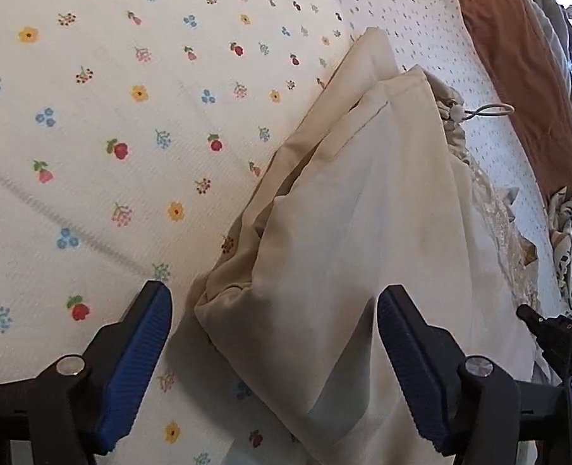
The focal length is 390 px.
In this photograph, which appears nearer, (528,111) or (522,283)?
(522,283)

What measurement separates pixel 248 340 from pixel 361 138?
97 mm

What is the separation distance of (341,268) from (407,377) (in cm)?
4.3

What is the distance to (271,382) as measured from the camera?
109 millimetres

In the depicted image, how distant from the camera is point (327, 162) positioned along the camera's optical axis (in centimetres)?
13.9

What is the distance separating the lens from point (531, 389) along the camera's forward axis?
7.1 centimetres

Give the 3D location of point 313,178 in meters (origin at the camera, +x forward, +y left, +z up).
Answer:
(0.129, -0.009, 0.018)

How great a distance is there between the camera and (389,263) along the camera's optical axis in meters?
0.145

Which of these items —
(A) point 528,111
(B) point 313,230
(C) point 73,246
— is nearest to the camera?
(C) point 73,246

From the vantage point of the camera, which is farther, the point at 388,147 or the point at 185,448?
the point at 388,147

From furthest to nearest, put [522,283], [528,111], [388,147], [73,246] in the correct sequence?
1. [528,111]
2. [522,283]
3. [388,147]
4. [73,246]

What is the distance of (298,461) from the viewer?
5.59 inches

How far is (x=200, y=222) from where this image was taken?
13.3 cm

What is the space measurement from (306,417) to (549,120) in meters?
0.932

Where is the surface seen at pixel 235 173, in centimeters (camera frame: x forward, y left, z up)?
(14.9, 2.0, 2.3)

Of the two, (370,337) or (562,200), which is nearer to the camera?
(370,337)

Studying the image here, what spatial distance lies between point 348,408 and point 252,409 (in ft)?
0.122

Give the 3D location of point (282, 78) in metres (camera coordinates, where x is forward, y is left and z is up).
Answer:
(0.183, 0.001, 0.077)

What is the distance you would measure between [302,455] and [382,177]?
0.402 feet

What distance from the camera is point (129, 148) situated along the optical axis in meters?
0.117

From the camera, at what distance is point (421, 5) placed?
1.505ft

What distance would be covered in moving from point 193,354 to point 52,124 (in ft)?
0.280

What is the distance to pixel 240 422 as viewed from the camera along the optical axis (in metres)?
0.127
